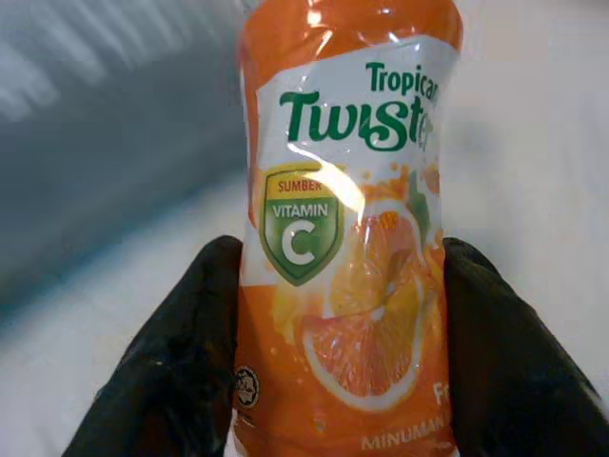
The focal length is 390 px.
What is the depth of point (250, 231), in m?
0.082
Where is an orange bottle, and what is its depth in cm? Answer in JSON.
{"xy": [343, 364], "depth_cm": 7.0}
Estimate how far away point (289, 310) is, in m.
0.073
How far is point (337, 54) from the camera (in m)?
0.076
